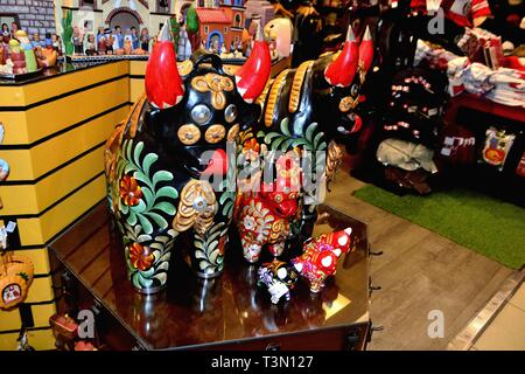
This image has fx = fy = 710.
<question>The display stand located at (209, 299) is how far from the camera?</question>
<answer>174 centimeters</answer>
